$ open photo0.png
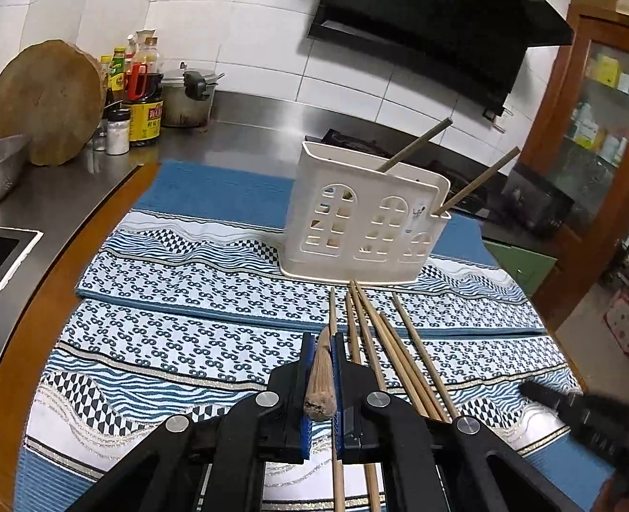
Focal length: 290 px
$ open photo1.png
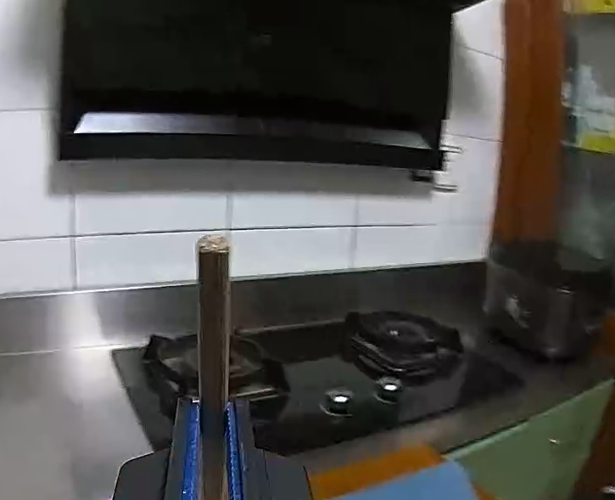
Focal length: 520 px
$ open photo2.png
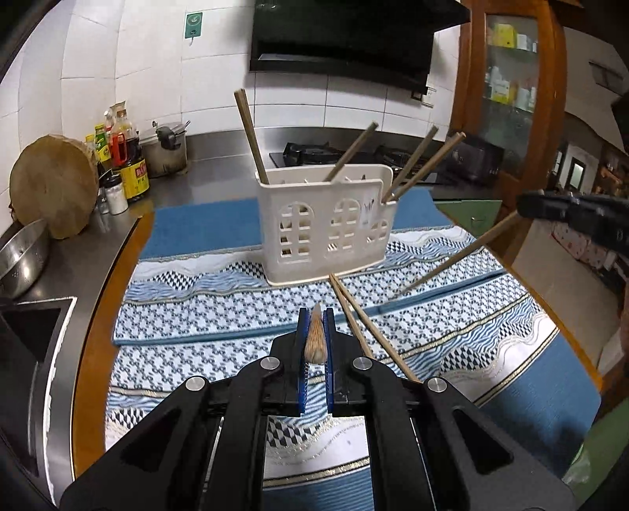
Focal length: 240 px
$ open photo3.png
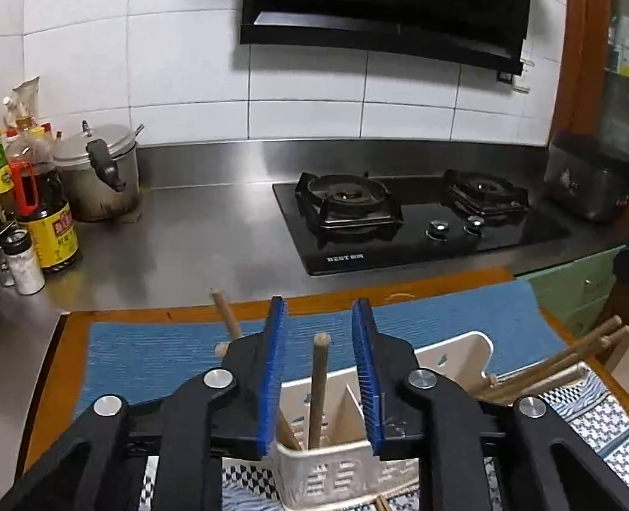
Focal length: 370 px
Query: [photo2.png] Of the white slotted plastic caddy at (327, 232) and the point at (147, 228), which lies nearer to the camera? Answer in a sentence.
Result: From the camera's viewpoint, the closer of the white slotted plastic caddy at (327, 232) and the point at (147, 228) is the white slotted plastic caddy at (327, 232).
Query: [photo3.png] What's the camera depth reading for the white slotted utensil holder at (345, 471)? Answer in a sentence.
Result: The white slotted utensil holder at (345, 471) has a depth from the camera of 240 mm.
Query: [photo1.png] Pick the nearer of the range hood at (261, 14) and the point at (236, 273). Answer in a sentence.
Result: Of the two, the range hood at (261, 14) and the point at (236, 273), the one nearest the camera is the range hood at (261, 14).
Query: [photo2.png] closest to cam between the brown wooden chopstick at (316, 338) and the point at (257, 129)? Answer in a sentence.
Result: Between the brown wooden chopstick at (316, 338) and the point at (257, 129), the one closer to the camera is the brown wooden chopstick at (316, 338).
